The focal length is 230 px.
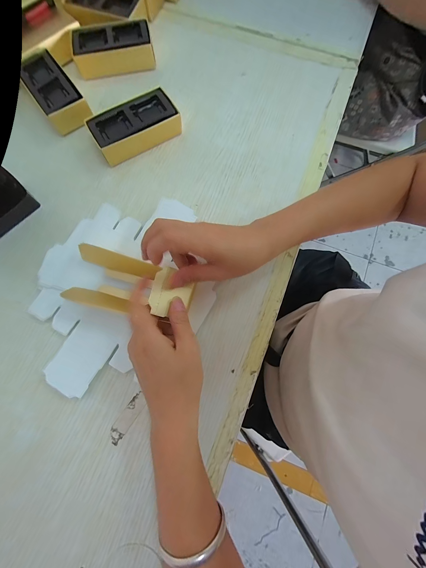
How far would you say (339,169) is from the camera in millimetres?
1192

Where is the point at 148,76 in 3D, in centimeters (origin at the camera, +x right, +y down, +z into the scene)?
(-10.1, -32.7, 35.9)

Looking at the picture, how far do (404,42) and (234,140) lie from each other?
54.7cm

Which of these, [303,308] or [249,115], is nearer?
[249,115]

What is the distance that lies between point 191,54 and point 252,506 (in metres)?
1.299

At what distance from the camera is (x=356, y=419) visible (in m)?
0.184

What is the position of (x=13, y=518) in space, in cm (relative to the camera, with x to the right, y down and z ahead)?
(-19.7, 23.3, 22.6)

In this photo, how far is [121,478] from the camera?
0.236 m

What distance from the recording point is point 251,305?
275 mm

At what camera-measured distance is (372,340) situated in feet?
0.678

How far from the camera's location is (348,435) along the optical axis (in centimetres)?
18.1

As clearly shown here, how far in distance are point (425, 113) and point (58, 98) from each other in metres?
0.827

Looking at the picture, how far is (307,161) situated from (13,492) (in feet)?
1.690

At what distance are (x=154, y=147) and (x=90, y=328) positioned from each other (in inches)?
10.28

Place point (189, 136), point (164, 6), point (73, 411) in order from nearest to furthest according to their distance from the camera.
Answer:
1. point (73, 411)
2. point (189, 136)
3. point (164, 6)

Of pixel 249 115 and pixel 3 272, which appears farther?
pixel 249 115

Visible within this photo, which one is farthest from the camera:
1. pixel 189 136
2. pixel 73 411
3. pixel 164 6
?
pixel 164 6

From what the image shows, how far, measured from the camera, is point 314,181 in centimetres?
31.3

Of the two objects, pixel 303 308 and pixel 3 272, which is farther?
pixel 303 308

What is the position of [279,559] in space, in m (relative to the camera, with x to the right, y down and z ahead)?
(0.234, 0.972, 0.803)

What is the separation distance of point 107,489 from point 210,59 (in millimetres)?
591

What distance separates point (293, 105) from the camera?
34.1cm

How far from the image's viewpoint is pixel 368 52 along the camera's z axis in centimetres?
57.4
